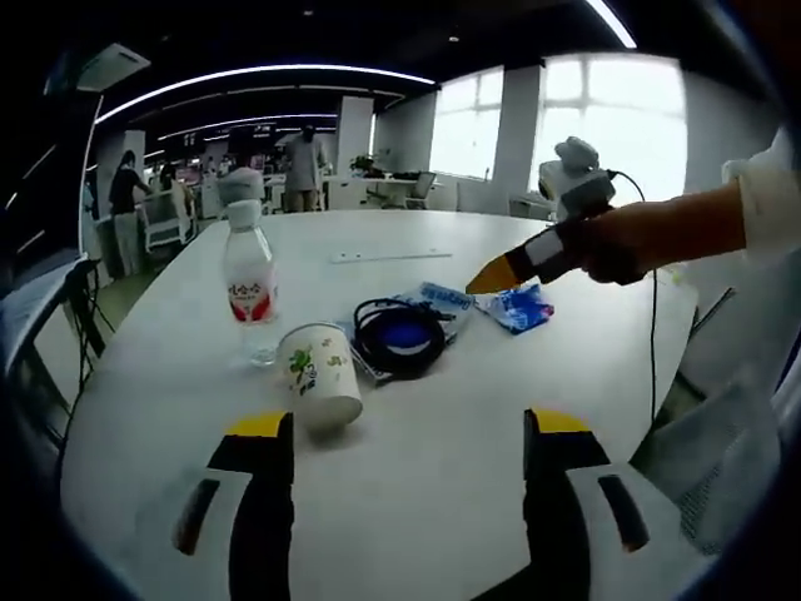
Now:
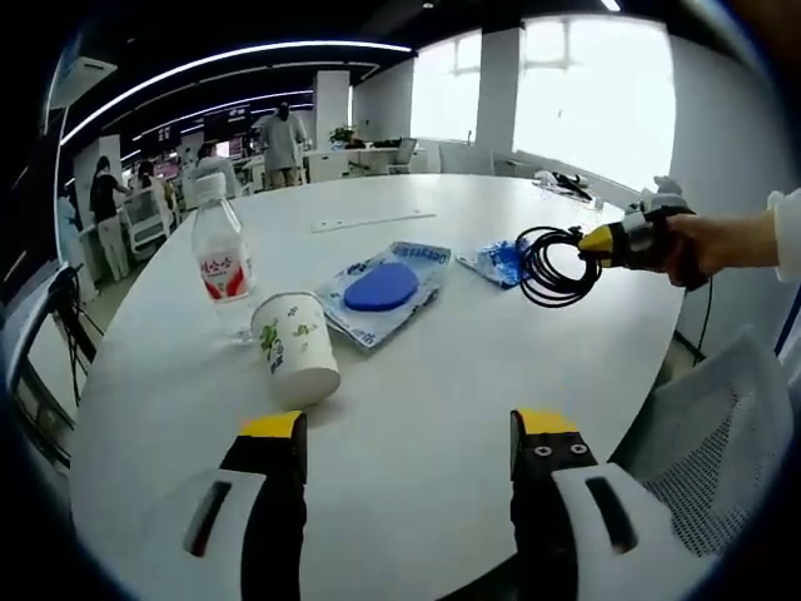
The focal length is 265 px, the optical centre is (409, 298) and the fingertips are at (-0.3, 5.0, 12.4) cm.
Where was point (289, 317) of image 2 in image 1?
[324, 347]
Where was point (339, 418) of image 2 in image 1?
[360, 444]
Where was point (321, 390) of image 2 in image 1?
[344, 416]
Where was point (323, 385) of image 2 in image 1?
[348, 412]
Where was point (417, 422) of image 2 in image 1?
[433, 453]
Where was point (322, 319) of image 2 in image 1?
[348, 352]
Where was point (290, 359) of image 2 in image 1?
[323, 386]
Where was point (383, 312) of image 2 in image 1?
[403, 349]
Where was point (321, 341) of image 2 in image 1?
[349, 372]
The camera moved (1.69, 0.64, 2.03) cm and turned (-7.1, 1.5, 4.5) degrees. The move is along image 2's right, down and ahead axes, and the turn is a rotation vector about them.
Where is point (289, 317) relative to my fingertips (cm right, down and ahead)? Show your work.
Same point in image 1: (324, 347)
Lens distortion: too large to triangulate
Depth ≈ 19.8 cm
Right of the camera ≈ -9.6 cm
Down from the camera ≈ 1.5 cm
Offset = (right, down, depth) − fingertips = (-9.6, 1.5, 19.8) − (-0.3, 5.0, 12.4) = (-9.3, -3.5, 7.4) cm
Is that point where the fingertips would close? no
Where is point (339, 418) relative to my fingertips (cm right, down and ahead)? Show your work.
Same point in image 1: (360, 444)
Lens distortion: noticeable, but triangulation still works here
Without the rotation = (360, 444) rotated by (7.1, -1.5, -4.5) degrees = (366, 408)
Parallax in x = 366 − 339 = 27 px
Pixels from centre = 366 − 409 = -43 px
Depth = (focal length × move right − pixels from centre × move ahead) / parallax = (265 × 1.69 − (-43) × 2.03) / 27 = (447.85 − (-87.29)) / 27 = 535.14 / 27 = 19.8 cm
Right of the camera ≈ -5.7 cm
Down from the camera ≈ 10.0 cm
Offset = (right, down, depth) − fingertips = (-5.7, 10.0, 19.8) − (-0.3, 5.0, 12.4) = (-5.4, 5.0, 7.4) cm
Is that point where the fingertips would close? no
